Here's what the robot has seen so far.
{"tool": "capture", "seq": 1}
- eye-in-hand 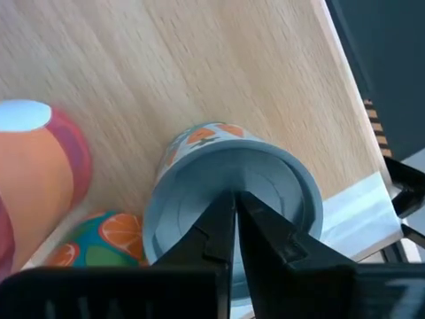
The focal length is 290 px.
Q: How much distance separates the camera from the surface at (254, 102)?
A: 15.5 centimetres.
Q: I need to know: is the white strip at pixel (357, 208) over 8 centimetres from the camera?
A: Yes.
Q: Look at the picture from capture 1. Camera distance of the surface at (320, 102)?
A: 15.9 centimetres.
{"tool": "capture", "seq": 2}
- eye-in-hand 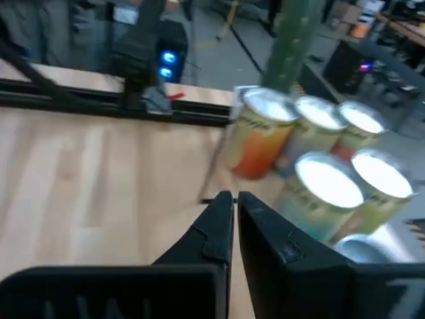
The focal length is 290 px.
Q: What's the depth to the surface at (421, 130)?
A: 305.6 centimetres.
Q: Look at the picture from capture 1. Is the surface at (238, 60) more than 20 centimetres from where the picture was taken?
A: No.
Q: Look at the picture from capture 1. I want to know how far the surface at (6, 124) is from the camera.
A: 9.8 centimetres.
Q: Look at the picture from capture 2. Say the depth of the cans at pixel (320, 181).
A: 25.4 centimetres.
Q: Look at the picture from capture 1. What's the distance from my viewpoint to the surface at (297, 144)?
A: 16.3 centimetres.
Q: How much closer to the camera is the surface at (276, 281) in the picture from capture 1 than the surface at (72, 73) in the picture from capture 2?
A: 66.1 centimetres.
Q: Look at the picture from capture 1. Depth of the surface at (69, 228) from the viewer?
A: 15.9 centimetres.
